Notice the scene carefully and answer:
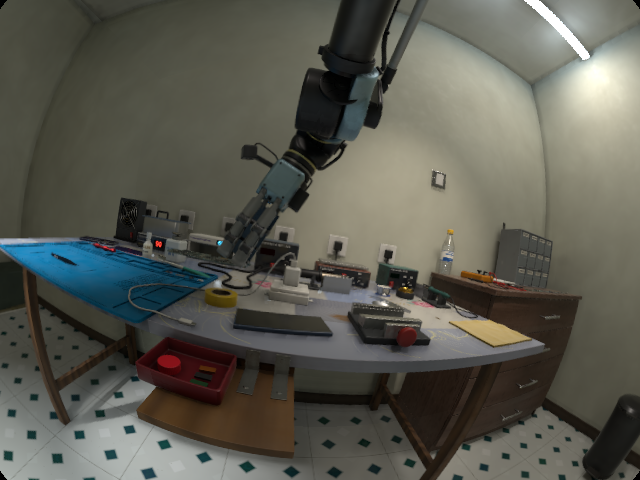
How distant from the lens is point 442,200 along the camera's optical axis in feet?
3.558

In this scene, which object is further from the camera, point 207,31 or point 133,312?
point 207,31

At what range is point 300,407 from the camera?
3.221 feet

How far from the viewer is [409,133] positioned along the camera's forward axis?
1062 millimetres

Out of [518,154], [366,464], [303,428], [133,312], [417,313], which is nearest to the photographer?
[133,312]

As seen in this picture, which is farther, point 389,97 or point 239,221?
point 389,97

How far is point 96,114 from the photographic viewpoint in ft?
2.883

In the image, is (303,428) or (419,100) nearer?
(303,428)

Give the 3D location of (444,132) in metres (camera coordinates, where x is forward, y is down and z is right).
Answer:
(1.082, -0.586, 0.678)

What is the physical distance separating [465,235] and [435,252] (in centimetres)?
21.9

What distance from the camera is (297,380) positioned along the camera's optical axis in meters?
1.033

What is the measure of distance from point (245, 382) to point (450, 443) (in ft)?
2.150

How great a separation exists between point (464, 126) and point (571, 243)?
3.518ft

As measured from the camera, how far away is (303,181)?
37.6cm

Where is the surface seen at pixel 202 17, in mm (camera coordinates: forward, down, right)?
(928, -1457, -770)

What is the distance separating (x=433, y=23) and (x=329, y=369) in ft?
6.696

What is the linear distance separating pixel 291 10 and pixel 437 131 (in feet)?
3.862

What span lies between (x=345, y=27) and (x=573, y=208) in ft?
5.980

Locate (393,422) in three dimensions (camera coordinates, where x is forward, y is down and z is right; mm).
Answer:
(908, 916, 369)

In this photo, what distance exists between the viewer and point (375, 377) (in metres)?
1.071

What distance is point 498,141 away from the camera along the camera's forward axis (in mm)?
1125

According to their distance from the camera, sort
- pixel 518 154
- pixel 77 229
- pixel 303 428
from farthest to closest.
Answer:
pixel 518 154 → pixel 77 229 → pixel 303 428

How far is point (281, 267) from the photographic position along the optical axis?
2.205 feet
